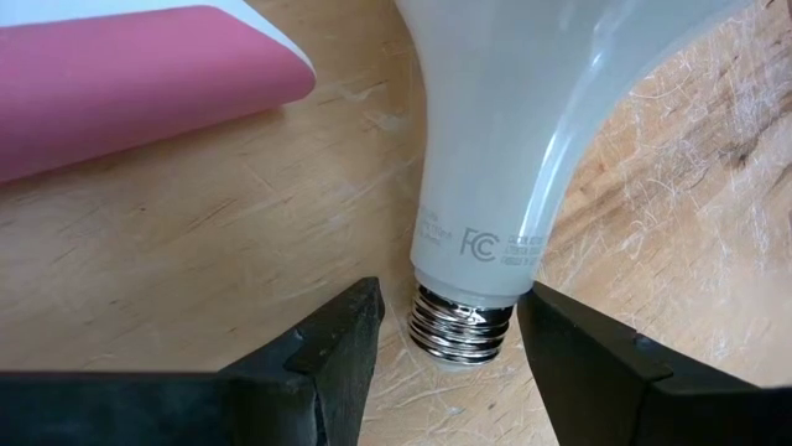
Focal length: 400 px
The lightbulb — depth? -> 0.080 m
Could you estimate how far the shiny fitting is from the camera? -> 0.098 m
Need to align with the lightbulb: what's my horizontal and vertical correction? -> right by 0.017 m / up by 0.059 m
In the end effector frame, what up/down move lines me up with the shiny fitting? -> down by 0.002 m
